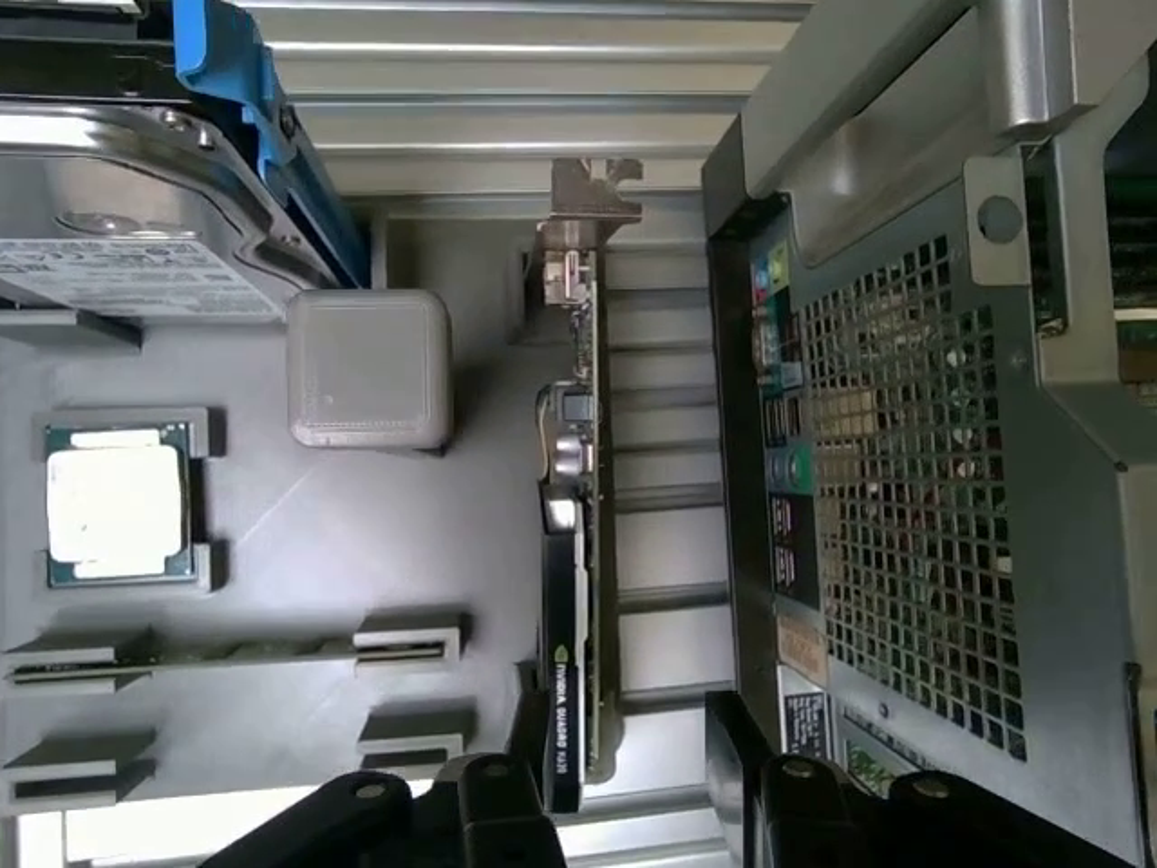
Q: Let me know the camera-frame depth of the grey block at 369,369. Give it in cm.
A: About 12.7 centimeters.
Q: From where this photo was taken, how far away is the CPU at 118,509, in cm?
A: Roughly 23.8 centimeters.
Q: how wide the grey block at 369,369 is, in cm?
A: roughly 2.9 centimeters
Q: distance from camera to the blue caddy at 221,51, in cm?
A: Approximately 10.9 centimeters.
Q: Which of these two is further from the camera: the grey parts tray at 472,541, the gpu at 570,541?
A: The farther one is the grey parts tray.
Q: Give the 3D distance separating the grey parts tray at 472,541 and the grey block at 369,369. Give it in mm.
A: Roughly 148 millimeters.
